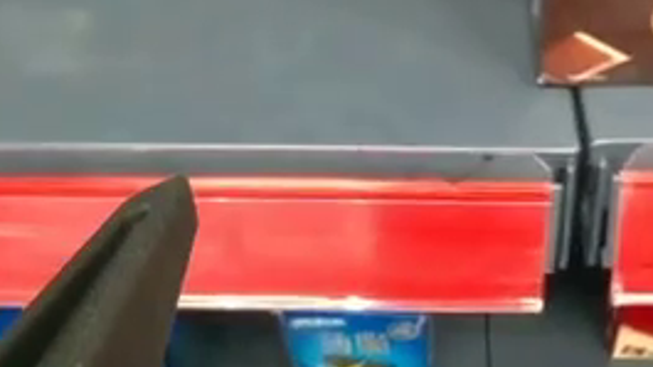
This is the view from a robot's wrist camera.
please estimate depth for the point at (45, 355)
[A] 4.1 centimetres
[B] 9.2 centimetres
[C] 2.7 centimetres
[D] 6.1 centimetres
[B] 9.2 centimetres
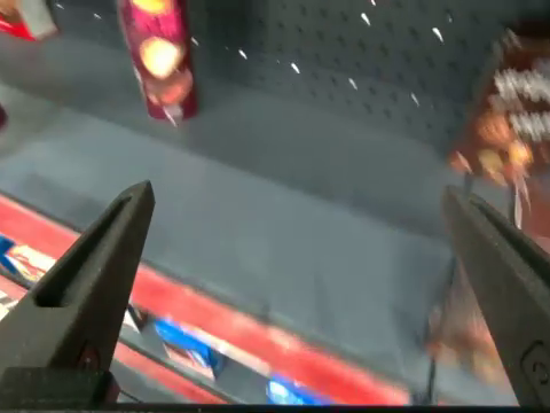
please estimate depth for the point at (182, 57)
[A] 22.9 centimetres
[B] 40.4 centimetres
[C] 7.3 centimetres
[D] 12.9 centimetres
[B] 40.4 centimetres
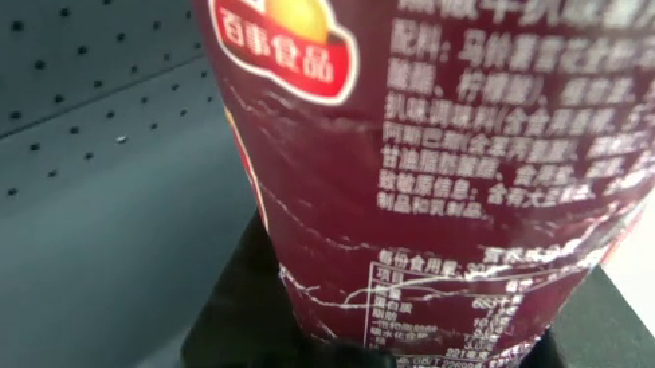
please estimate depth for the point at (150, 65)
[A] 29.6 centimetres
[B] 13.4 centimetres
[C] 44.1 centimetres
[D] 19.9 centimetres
[A] 29.6 centimetres
